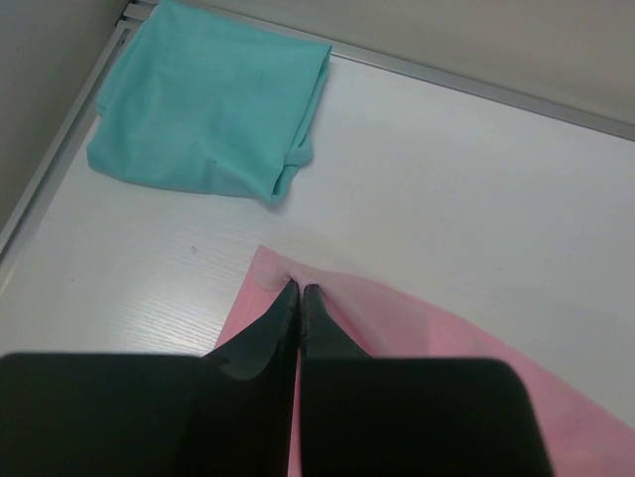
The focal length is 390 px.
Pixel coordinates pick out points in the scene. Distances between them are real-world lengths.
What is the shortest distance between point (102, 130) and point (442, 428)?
446mm

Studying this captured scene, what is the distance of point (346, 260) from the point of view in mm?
402

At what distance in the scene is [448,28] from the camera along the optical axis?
441 millimetres

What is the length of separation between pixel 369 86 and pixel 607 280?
346mm

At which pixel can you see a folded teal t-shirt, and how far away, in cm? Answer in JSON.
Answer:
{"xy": [208, 109], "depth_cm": 39.8}

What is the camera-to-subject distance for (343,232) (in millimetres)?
411

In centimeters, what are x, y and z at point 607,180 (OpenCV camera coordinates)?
(34.8, -7.4, 46.1)

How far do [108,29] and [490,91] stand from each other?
1.593ft

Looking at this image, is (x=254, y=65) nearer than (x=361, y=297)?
No

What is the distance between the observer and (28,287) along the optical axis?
0.366m

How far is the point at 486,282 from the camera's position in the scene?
16.07 inches

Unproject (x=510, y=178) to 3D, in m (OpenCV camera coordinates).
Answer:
(0.224, -0.074, 0.450)

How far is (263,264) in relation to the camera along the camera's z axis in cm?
39.3

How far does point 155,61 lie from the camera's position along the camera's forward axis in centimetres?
43.0

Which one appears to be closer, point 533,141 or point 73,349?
point 73,349

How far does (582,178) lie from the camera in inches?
18.08

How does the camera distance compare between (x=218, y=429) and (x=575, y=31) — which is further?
(x=575, y=31)

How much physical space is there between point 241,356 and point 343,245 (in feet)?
1.091
